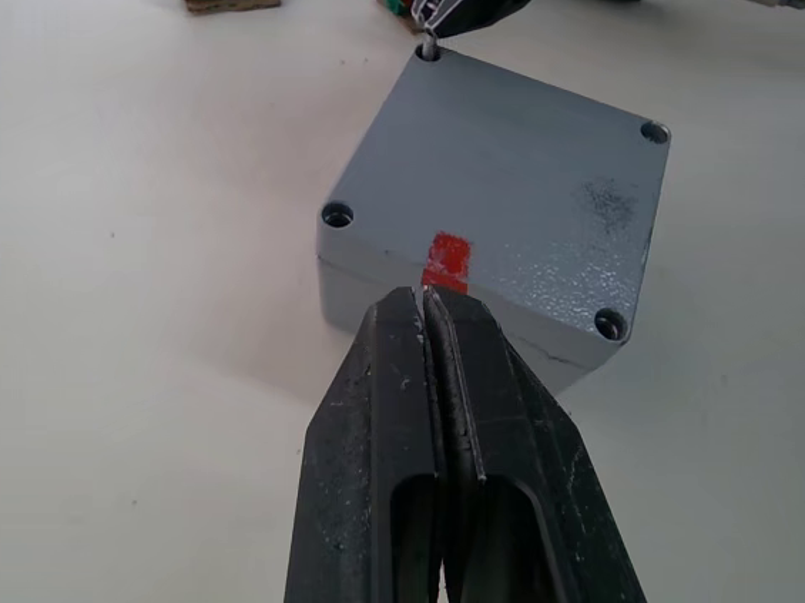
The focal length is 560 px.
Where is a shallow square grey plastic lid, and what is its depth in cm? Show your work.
Position in the image: (478, 153)
Edge pixels: (355, 152), (653, 223)
Size in pixels = √((653 − 355)² + (223 − 152)²) = 306 px
Physical size ≈ 7.4 cm
Depth = focal length × physical size ÷ size in pixels = 560 × 7.4 ÷ 306 = 13.5 cm
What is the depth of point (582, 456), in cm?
6.3
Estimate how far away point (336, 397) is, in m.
0.070
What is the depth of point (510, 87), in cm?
15.3
